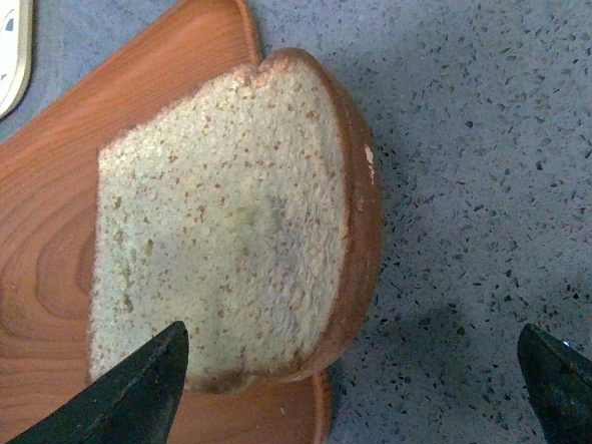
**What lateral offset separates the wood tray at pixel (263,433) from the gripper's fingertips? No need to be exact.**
It comes to 3 cm left.

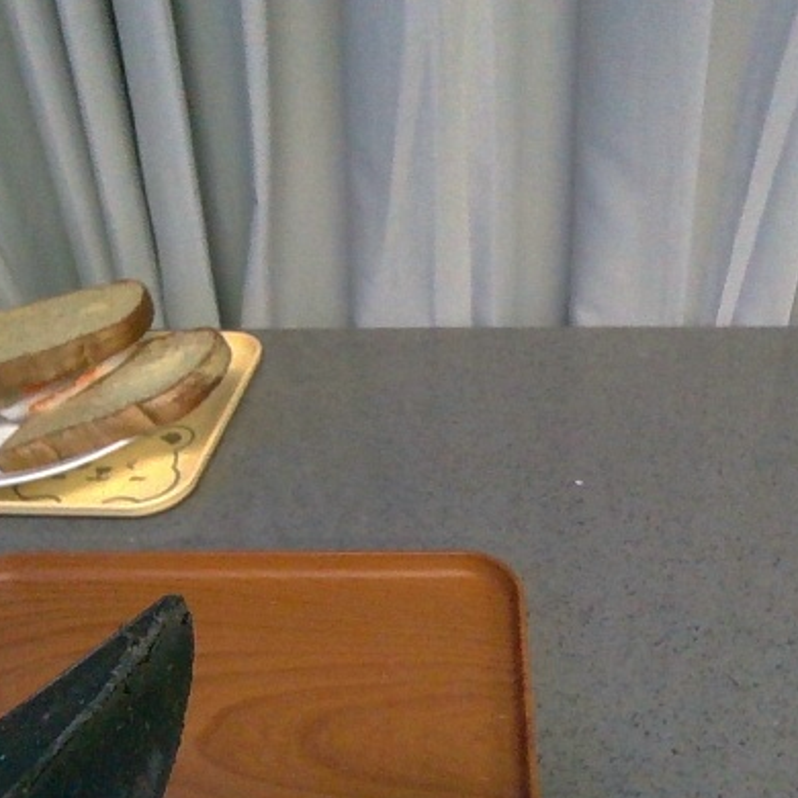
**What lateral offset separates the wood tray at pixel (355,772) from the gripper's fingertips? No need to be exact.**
It comes to 5 cm left.

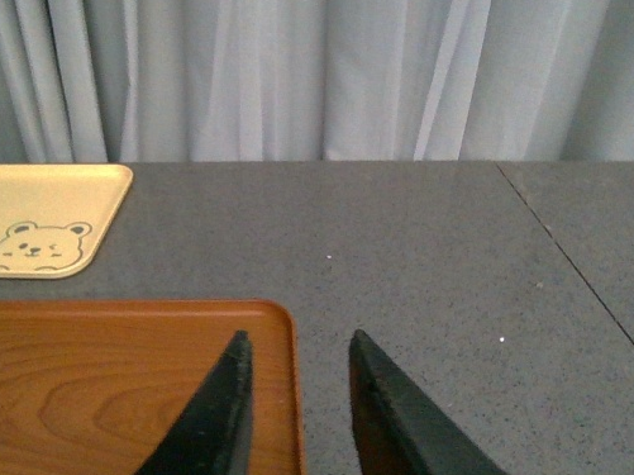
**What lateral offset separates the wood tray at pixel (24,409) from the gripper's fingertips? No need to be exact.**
It comes to 18 cm left.

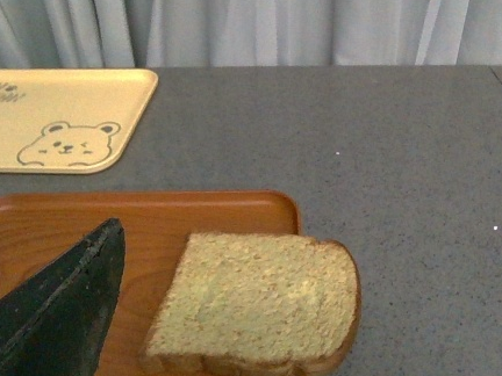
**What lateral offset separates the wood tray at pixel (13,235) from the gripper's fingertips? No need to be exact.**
It comes to 25 cm left.

